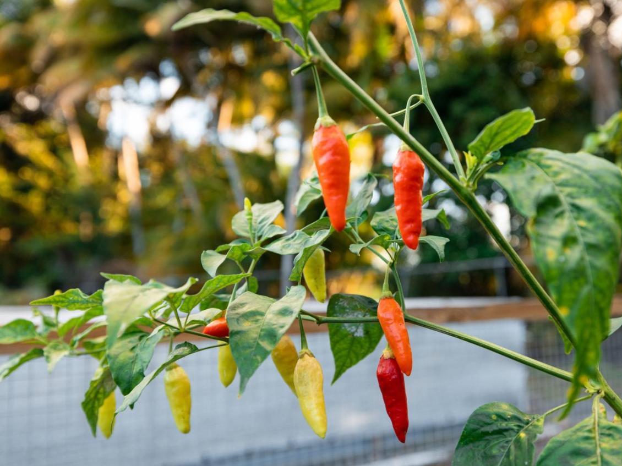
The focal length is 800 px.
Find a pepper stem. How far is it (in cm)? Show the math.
Location: (319, 95)
Endpoints: (314, 67), (323, 117)
Apparent size = √((323 − 314)² + (117 − 67)²) = 51 px
Actual size ≈ 2.2 cm
Distance from the camera = focal length × actual size / apparent size = 800 × 2.2 / 51 = 34.5 cm
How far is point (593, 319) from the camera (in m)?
0.275
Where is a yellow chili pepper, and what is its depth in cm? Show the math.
Location: (311, 392)
Endpoints: (303, 349), (321, 438)
Apparent size = √((321 − 303)² + (438 − 349)²) = 91 px
Actual size ≈ 4.2 cm
Distance from the camera = focal length × actual size / apparent size = 800 × 4.2 / 91 = 36.9 cm
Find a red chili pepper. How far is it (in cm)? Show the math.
Location: (332, 168)
Endpoints: (326, 116), (339, 230)
Apparent size = √((339 − 326)² + (230 − 116)²) = 115 px
Actual size ≈ 4.9 cm
Distance from the camera = focal length × actual size / apparent size = 800 × 4.9 / 115 = 34.1 cm
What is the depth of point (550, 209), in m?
0.300
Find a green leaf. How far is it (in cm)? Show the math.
Location: (572, 237)
Endpoints: (555, 151), (595, 375)
Apparent size = √((595 − 555)² + (375 − 151)²) = 228 px
Actual size ≈ 8.2 cm
Distance from the camera = focal length × actual size / apparent size = 800 × 8.2 / 228 = 28.8 cm
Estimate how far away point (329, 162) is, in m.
0.342
